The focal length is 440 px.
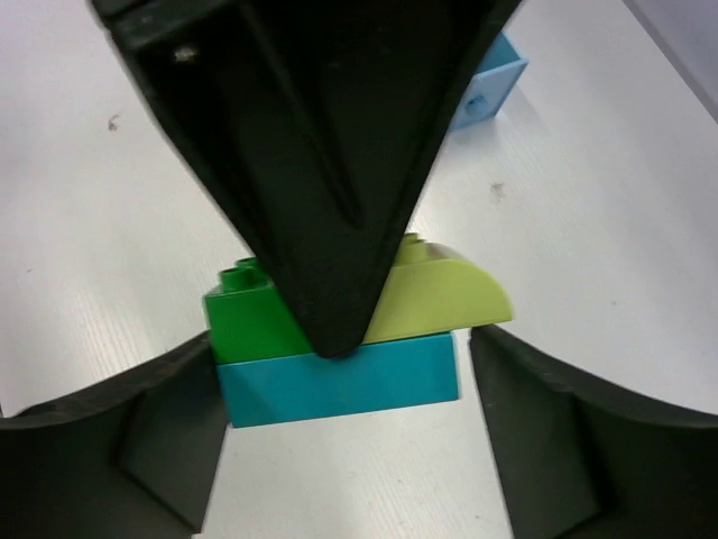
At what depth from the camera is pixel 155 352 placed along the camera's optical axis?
34.0 cm

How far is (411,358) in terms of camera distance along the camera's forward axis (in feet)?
0.384

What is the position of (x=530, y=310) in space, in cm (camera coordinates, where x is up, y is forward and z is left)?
(-3.6, 37.3, -14.8)

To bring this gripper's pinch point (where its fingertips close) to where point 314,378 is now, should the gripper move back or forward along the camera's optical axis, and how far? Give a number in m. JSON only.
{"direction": "back", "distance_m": 0.031}

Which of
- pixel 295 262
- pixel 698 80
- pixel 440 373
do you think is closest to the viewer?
pixel 295 262

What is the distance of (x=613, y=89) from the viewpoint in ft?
1.485

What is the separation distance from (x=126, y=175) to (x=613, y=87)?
19.09 inches

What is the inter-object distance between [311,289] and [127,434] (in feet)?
0.150

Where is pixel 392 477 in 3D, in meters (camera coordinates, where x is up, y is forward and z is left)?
(-0.155, 0.326, -0.027)

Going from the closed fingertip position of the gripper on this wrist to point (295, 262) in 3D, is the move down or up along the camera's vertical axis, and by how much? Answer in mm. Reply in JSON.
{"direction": "up", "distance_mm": 22}

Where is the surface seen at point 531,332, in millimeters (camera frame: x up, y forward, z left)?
(-54, 367, -147)

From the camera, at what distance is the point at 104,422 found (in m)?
0.071

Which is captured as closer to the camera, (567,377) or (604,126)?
(567,377)

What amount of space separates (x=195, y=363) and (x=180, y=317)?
26.1cm

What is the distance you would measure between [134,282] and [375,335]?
11.90 inches

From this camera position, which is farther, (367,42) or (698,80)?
(698,80)

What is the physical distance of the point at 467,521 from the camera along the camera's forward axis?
1.050 ft

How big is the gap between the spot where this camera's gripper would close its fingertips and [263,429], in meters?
0.217

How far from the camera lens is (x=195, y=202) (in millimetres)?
380

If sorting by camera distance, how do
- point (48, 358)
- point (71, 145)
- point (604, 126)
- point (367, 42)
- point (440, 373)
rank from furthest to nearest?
point (604, 126)
point (71, 145)
point (48, 358)
point (440, 373)
point (367, 42)

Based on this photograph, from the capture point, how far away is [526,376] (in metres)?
0.097

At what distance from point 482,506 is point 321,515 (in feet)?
0.391

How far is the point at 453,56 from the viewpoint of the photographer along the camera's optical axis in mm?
78

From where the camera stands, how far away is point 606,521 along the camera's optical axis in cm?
6.8

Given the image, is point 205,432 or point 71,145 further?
point 71,145

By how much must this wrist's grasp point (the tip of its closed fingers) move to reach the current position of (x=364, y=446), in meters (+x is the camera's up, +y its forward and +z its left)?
(-0.113, 0.182, -0.007)
